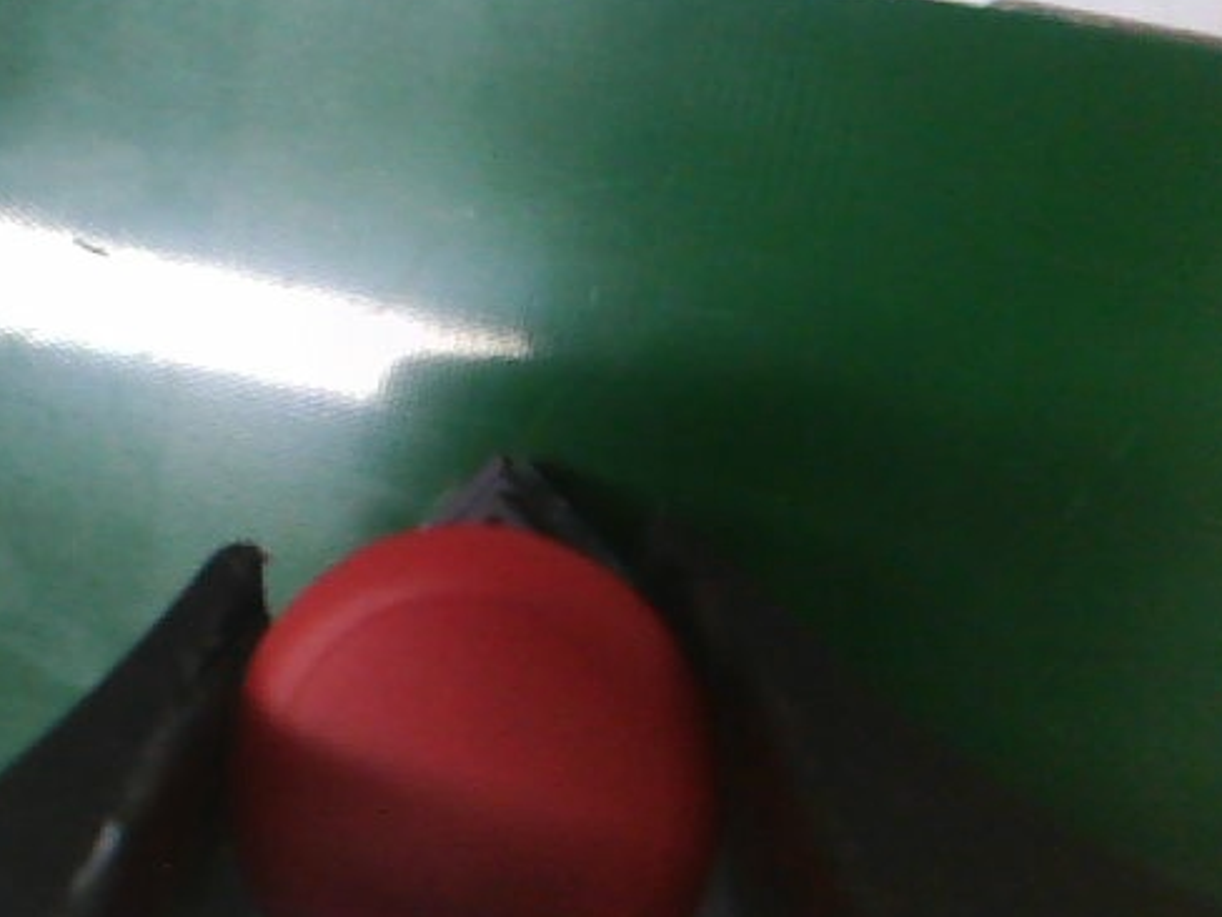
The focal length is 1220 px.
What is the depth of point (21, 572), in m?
0.171
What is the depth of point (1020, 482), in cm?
16.2
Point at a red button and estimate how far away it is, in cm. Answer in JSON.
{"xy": [472, 732], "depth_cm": 8.5}
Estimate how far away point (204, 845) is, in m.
0.088
